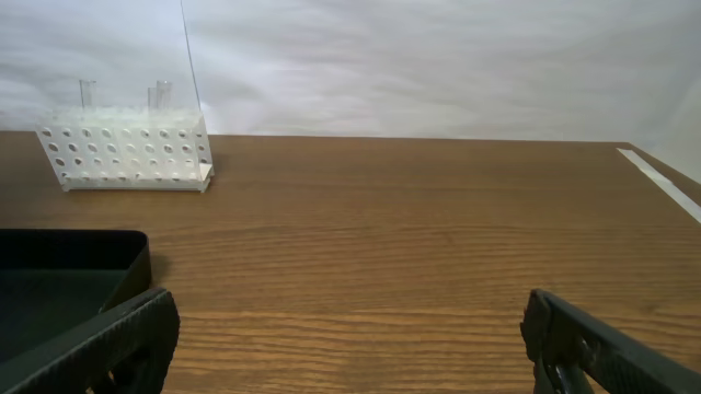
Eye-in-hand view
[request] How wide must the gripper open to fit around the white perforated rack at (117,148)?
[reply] ~0.10 metres
